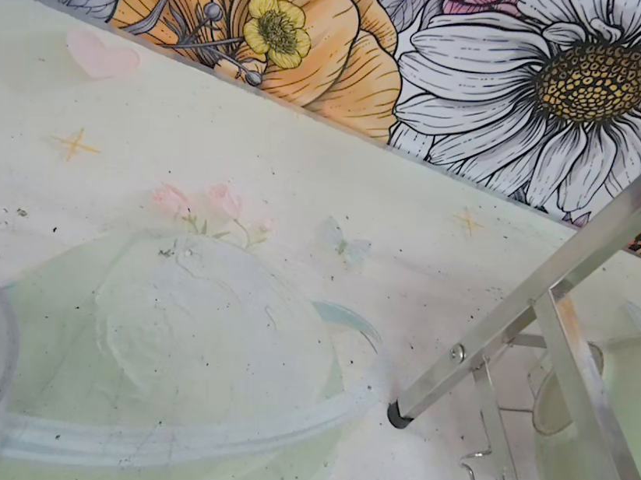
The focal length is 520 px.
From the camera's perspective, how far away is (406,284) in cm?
40.8

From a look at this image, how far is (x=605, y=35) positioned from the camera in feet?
1.430

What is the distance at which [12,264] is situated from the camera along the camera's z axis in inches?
11.78

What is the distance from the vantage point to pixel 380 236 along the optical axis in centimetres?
42.8

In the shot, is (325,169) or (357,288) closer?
(357,288)

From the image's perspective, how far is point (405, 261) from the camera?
0.423 meters

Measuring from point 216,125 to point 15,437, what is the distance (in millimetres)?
250

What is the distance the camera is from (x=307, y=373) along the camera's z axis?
0.329 m

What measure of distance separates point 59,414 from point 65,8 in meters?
0.346

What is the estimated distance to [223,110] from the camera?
43.9 centimetres

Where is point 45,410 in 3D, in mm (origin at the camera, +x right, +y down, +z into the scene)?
(-132, 78, 264)

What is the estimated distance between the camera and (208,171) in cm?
39.5

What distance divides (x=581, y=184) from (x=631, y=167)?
0.051 m

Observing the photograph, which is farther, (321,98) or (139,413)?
(321,98)

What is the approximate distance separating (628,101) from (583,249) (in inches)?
13.54

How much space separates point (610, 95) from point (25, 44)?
486 mm

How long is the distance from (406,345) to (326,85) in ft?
0.809

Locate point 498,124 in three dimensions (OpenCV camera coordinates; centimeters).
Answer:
(17.6, -10.6, 50.8)

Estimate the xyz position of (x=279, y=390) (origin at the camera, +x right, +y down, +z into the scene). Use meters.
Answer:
(-0.023, 0.084, 0.316)

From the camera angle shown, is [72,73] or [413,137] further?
[413,137]

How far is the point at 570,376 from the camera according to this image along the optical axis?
8.23 inches

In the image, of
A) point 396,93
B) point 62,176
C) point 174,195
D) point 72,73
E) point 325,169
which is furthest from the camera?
point 396,93

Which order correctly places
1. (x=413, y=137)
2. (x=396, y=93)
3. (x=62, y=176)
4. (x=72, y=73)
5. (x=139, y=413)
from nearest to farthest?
1. (x=139, y=413)
2. (x=62, y=176)
3. (x=72, y=73)
4. (x=396, y=93)
5. (x=413, y=137)
